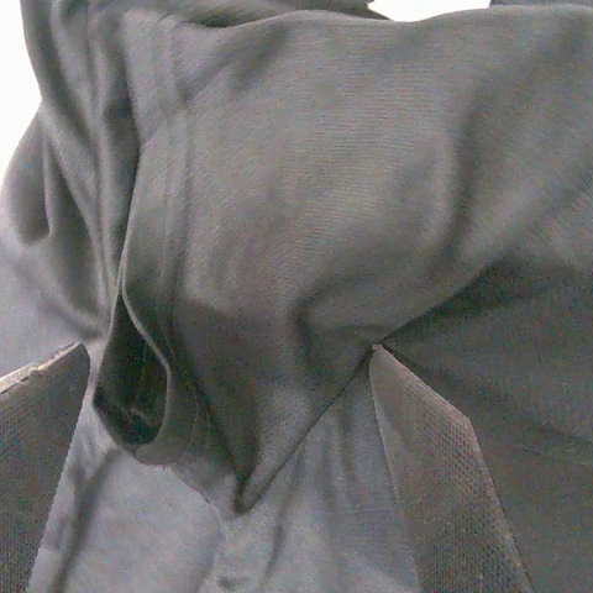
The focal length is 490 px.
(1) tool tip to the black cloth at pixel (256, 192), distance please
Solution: approx 5.1 centimeters
